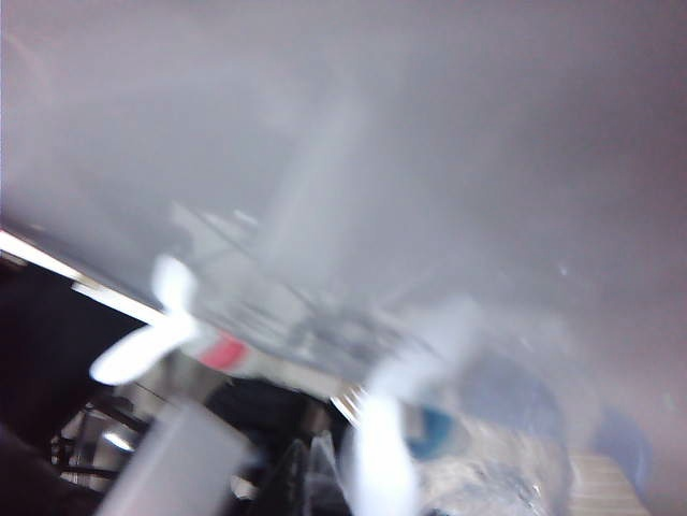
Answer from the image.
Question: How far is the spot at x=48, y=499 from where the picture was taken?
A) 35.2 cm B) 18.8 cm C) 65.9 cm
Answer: B

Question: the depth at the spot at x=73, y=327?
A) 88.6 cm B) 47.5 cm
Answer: A

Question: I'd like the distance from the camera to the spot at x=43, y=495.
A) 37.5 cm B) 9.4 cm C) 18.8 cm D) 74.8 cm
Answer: C

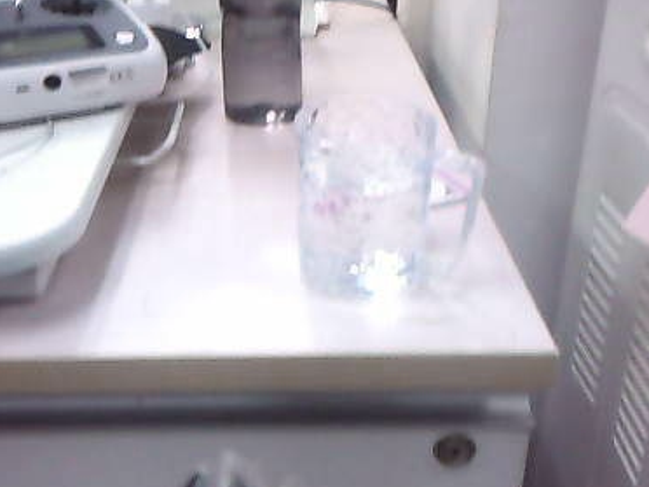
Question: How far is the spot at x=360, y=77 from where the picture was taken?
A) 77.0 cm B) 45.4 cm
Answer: A

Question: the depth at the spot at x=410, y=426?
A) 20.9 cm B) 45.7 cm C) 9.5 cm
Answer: B

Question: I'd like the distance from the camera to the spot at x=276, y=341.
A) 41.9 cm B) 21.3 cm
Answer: A

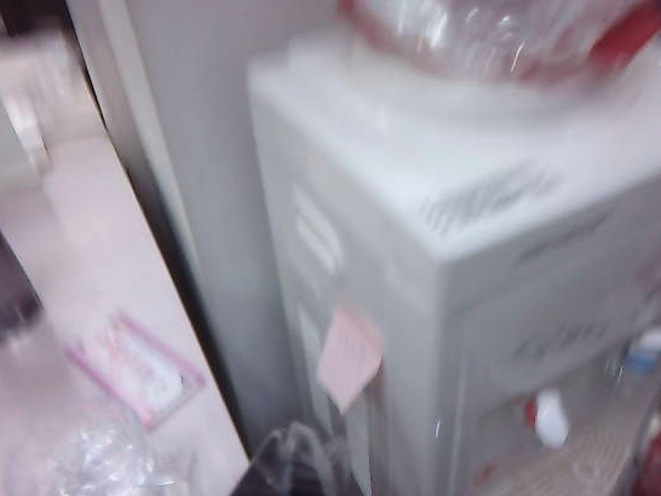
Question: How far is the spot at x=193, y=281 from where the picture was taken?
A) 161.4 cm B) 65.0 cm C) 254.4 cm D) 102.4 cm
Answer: B

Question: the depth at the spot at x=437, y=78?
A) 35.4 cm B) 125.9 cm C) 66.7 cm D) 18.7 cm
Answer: A

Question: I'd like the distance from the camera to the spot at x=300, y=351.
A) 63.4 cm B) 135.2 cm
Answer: A

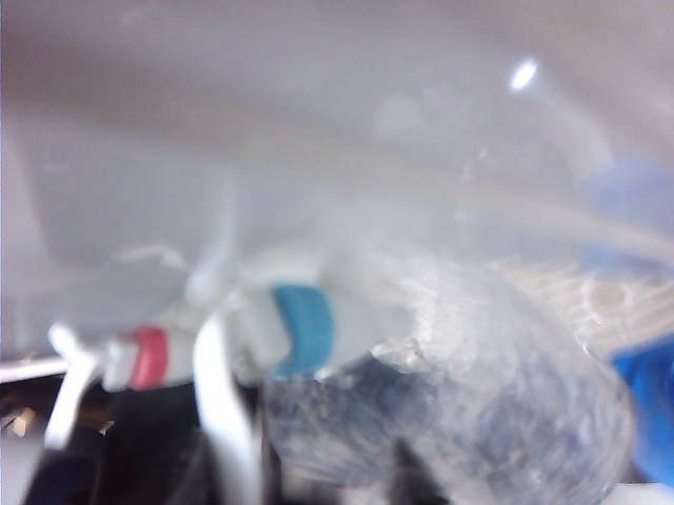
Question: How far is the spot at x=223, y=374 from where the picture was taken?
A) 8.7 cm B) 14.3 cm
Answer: A

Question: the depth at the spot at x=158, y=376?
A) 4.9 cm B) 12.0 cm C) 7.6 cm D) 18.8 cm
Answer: D

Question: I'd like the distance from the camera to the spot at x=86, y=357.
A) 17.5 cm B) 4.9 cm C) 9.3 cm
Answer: A

